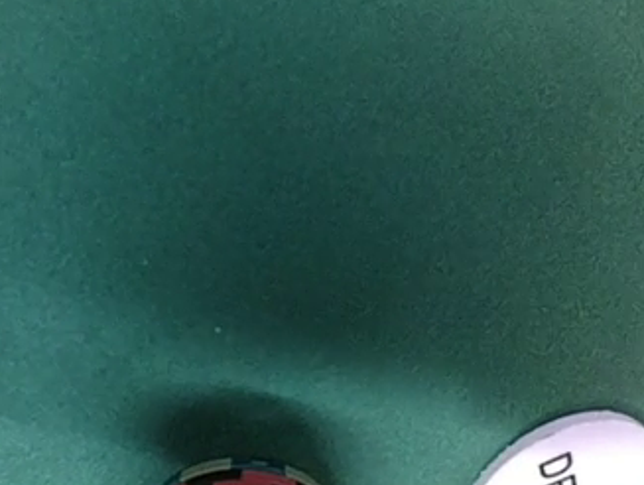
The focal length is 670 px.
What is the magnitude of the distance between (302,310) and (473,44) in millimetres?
50

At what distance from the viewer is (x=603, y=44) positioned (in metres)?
0.099

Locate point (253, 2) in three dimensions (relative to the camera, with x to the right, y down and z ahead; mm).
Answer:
(-9, -35, 92)

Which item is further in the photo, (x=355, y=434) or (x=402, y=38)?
(x=355, y=434)

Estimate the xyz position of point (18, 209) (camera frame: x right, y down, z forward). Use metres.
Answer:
(-0.048, -0.005, 0.099)

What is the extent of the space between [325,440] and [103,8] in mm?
83

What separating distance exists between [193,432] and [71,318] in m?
0.031

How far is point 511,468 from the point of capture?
12.3 cm

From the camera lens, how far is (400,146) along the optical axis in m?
0.102

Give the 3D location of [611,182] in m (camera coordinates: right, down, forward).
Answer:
(0.050, -0.010, 0.107)

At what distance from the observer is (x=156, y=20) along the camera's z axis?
9.2 centimetres

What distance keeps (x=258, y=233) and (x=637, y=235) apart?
0.067 metres

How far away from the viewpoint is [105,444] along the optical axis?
11.6 cm

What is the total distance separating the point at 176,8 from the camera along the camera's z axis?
9.1cm

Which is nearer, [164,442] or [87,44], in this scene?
[87,44]

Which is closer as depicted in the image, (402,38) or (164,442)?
(402,38)

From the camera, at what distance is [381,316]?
112 mm

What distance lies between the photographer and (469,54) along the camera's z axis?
98 mm

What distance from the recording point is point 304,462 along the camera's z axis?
0.398 feet

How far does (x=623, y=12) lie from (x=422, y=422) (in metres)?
0.080
